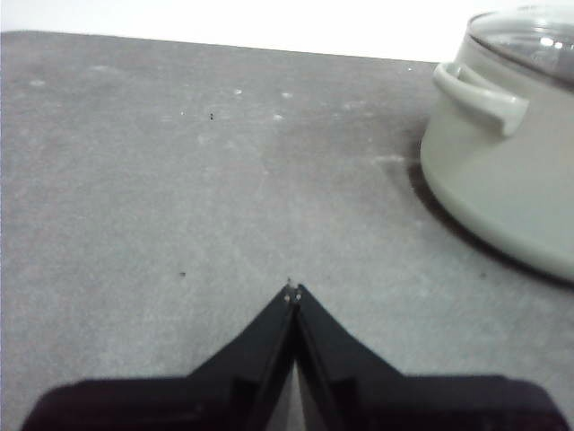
Input: you need to point at the pot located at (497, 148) - up or down in your camera picture? Reply in plain English.
Output: Shift up.
Input: How far to the side of the end effector does the pot lie? Reply in plain English.
Output: My estimate is 0.137 metres right.
Input: How much more forward travel do the fingers need to be level with the pot? Reply in plain English.
Output: It's 0.159 metres.
